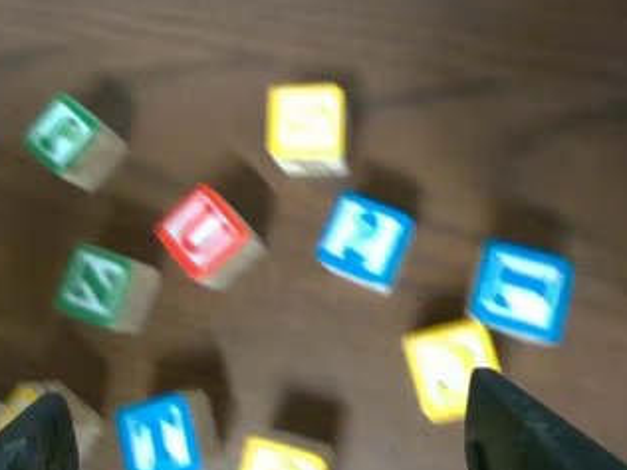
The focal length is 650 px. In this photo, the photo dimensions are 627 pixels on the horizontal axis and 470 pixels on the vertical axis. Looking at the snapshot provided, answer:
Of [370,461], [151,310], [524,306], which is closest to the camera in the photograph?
[524,306]

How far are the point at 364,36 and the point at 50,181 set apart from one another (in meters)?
0.170

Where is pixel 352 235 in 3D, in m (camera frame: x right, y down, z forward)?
(0.014, 0.000, 0.256)

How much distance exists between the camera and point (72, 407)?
277mm

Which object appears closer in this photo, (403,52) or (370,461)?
(370,461)

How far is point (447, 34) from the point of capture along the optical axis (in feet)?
0.975

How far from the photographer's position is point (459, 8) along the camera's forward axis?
0.299 metres

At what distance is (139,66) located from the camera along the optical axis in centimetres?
31.7

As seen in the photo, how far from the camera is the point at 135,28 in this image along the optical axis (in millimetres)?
322

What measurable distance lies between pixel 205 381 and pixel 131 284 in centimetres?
5.4

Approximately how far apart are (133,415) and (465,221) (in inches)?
6.26

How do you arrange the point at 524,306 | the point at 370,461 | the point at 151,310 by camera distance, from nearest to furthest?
the point at 524,306
the point at 370,461
the point at 151,310

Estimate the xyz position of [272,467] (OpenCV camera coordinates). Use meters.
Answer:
(-0.016, 0.087, 0.245)

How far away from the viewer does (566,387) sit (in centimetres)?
26.5

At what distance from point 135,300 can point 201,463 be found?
74 mm

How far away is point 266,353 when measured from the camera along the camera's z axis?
0.283m

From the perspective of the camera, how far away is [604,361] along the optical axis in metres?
0.264

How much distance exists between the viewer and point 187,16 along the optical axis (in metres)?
0.318

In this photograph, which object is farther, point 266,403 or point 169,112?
point 169,112

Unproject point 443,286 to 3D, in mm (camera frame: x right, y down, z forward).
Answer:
(53, 21, 278)

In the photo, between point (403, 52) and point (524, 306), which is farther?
point (403, 52)

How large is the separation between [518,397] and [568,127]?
0.221 metres

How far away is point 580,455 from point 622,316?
0.214 m
